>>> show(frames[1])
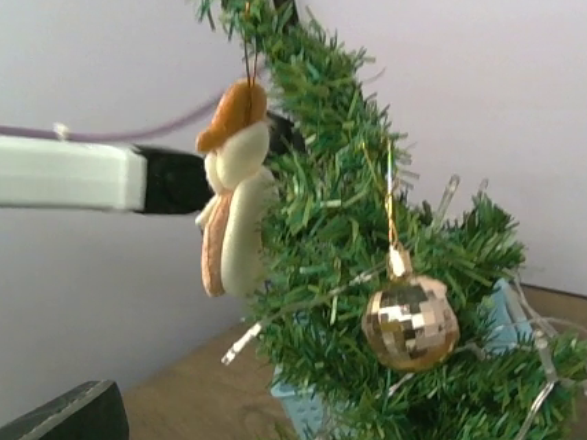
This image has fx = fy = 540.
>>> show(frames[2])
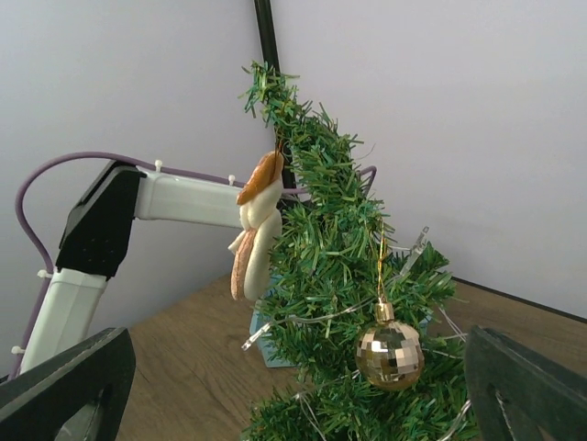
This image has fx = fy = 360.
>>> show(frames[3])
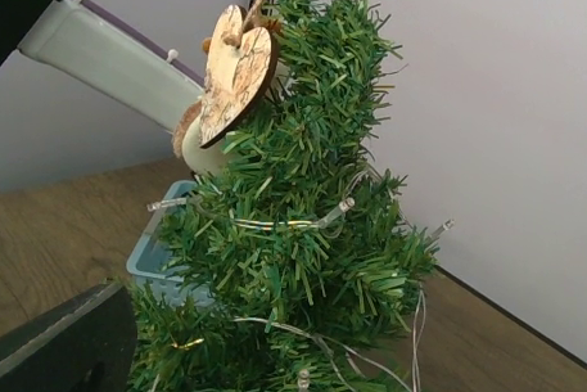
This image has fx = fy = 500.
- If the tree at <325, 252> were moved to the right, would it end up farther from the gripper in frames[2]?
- yes
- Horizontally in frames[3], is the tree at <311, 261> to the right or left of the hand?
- left
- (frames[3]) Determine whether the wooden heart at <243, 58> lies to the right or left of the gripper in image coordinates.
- left
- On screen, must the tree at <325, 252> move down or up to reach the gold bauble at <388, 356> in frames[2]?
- down
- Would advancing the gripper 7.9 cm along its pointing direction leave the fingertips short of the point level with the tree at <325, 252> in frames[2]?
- yes
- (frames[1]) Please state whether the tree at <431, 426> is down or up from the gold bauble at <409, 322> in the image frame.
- down
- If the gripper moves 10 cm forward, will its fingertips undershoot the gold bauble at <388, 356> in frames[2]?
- no
